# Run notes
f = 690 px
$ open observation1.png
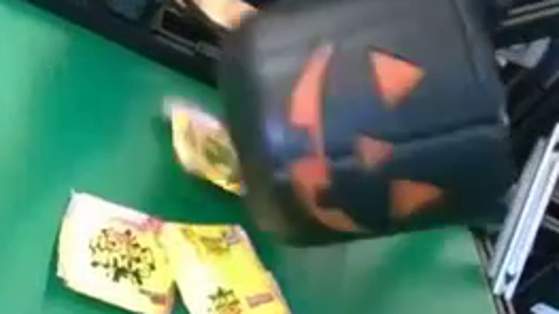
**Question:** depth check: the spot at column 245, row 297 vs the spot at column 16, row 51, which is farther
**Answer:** the spot at column 16, row 51

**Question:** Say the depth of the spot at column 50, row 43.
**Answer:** 19.7 inches

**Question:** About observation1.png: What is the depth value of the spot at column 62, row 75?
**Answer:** 18.9 inches

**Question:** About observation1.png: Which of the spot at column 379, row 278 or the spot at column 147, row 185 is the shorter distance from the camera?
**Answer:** the spot at column 147, row 185

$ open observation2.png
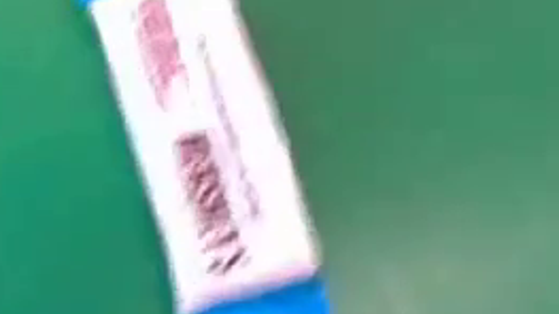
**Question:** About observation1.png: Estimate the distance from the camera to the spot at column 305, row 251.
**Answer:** 19.3 inches

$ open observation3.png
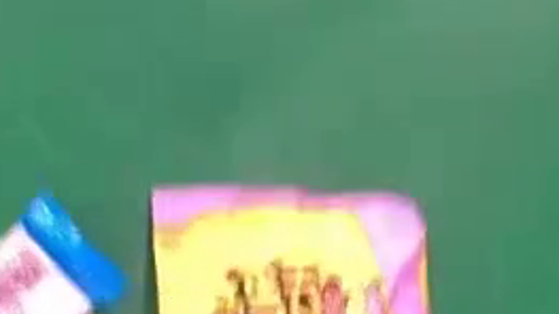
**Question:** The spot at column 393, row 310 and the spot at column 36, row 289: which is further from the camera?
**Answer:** the spot at column 393, row 310

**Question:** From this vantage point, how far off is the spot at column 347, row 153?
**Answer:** 9.1 inches

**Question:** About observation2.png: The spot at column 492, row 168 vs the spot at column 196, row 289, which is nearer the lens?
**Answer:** the spot at column 196, row 289

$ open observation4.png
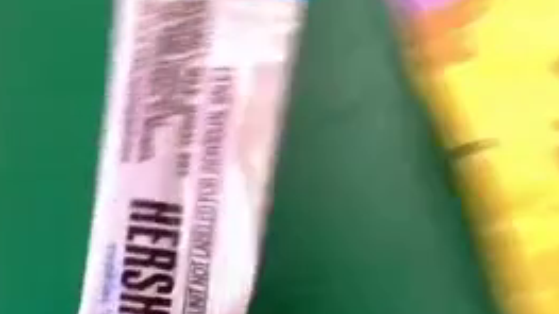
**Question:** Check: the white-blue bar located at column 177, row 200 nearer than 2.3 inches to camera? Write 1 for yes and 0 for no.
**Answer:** 0

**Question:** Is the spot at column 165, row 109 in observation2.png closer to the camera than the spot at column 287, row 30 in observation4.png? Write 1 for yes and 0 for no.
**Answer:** 0

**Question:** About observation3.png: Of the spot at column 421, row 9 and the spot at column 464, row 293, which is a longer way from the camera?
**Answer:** the spot at column 421, row 9

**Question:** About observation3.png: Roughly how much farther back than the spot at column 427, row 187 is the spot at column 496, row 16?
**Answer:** 1.6 inches

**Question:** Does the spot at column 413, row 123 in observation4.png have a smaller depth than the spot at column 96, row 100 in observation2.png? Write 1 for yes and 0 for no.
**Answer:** 1

